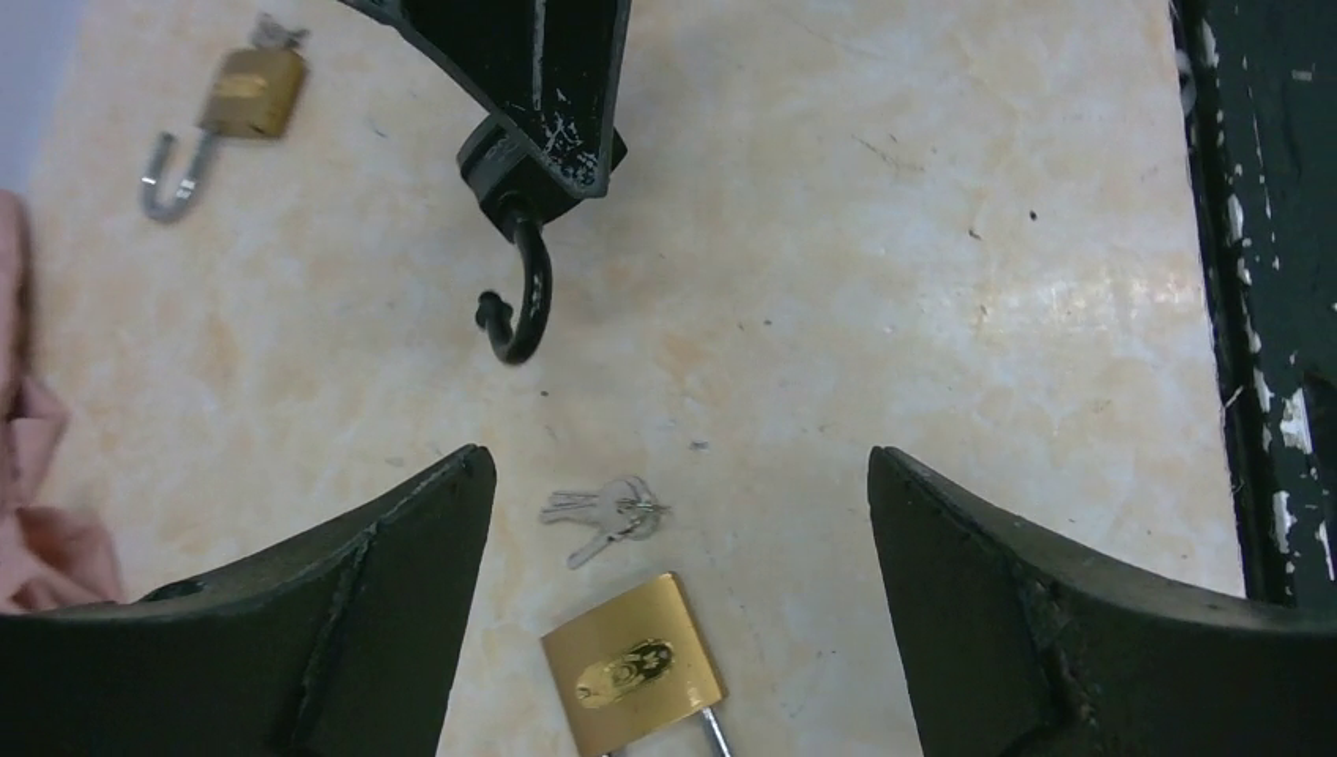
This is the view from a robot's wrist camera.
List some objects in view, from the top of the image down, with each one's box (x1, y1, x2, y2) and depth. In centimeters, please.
silver key: [249, 13, 309, 49], 42.0 cm
brass padlock: [197, 47, 307, 139], 39.1 cm
black hook: [475, 208, 552, 364], 21.5 cm
silver key: [541, 476, 665, 569], 26.1 cm
brass padlock: [542, 572, 730, 757], 22.9 cm

